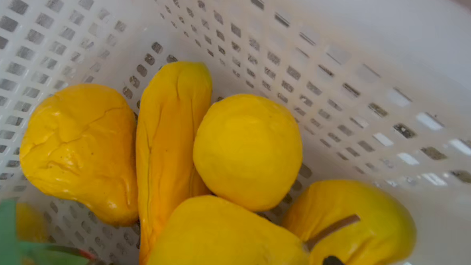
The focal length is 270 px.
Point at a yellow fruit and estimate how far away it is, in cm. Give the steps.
Pixel: (77, 150)
Edges: (76, 85), (79, 201)
Span in pixels = sqrt((79 - 76)^2 + (201 - 85)^2) = 116 px
Physical span ≈ 6.1 cm
Depth = focal length * physical span / span in pixels = 270 * 6.1 / 116 = 14.2 cm
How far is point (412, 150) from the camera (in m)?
0.09
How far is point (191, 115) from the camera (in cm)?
14.5
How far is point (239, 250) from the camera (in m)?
0.10
